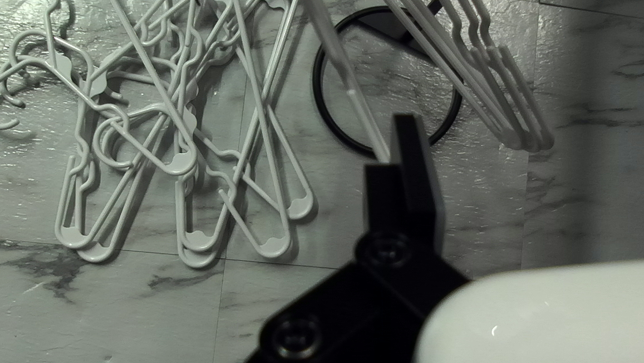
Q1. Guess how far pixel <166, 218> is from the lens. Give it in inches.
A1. Roughly 23.2 inches.

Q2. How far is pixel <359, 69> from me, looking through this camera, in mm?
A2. Roughly 615 millimetres.

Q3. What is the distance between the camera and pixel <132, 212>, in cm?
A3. Roughly 58.6 centimetres.

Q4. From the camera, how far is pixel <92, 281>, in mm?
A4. Roughly 581 millimetres.

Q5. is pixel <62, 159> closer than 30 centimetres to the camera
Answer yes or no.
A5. No.

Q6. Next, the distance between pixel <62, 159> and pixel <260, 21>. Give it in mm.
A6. Roughly 237 millimetres.

